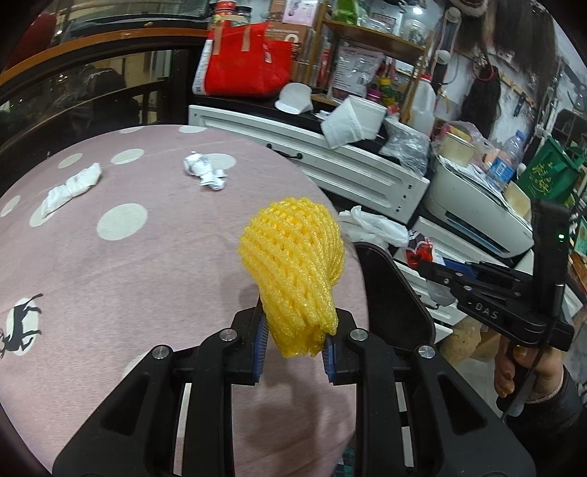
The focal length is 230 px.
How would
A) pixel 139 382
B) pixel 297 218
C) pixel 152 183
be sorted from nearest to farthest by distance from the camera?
pixel 139 382 → pixel 297 218 → pixel 152 183

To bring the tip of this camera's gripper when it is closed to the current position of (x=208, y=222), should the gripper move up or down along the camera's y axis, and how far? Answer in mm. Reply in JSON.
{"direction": "up", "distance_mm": 52}

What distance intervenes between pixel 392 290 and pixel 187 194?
47.3cm

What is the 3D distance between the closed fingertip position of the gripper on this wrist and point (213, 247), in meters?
0.120

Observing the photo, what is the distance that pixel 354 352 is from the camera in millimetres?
72

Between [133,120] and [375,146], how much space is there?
1.282m

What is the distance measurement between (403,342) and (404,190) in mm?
385

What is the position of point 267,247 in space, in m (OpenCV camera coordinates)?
(-0.012, 0.004, 0.100)

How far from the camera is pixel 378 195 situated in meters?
0.576

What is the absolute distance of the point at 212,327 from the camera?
0.157 m

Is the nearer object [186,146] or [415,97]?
[186,146]

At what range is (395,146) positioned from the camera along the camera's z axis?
467mm

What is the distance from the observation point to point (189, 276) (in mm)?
185

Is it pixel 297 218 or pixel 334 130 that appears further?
pixel 334 130

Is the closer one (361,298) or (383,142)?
(361,298)

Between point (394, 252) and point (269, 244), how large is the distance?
65.9 cm

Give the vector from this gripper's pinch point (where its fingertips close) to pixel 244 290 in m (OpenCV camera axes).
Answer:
(-0.043, 0.011, 0.058)

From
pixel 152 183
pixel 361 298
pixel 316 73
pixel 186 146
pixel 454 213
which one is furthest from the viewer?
pixel 316 73

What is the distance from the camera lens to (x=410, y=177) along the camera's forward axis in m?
0.504

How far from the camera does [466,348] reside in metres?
0.709

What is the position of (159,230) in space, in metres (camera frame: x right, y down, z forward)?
(-0.147, -0.007, 0.215)

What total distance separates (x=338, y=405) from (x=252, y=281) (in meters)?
0.128

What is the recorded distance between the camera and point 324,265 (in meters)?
0.098

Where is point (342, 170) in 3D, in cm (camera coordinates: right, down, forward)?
(12.6, -17.8, 57.0)

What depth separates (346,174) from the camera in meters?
0.573

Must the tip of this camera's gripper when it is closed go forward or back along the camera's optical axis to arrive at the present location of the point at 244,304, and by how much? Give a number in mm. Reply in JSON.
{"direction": "forward", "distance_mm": 48}

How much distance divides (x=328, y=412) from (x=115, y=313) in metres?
0.186
